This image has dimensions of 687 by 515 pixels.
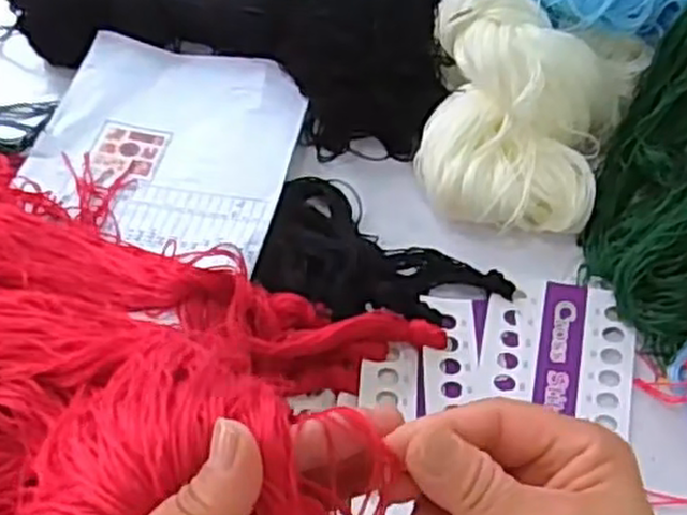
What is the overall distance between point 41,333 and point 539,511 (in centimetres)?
23.7

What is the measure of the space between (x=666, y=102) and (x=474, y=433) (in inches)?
11.76

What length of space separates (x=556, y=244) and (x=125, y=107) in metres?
0.28

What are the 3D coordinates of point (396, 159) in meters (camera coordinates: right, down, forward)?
(0.035, -0.061, 0.522)

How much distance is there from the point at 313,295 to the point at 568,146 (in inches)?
7.13

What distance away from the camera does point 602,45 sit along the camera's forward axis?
494mm

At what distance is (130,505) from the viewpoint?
0.22 meters

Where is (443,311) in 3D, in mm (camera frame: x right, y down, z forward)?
(57, 32, 452)

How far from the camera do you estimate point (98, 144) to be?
1.684ft

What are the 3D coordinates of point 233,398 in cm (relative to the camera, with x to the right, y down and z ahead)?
(-3.2, 4.3, 24.3)

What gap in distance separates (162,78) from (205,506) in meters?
0.39

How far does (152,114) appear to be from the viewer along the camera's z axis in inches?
20.85

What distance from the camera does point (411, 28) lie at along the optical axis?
0.51m

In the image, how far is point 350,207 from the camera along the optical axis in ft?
1.60

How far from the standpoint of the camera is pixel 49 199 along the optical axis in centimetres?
48.3

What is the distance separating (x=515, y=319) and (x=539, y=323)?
1.4 centimetres

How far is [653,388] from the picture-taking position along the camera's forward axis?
42.8cm

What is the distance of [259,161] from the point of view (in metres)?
0.50
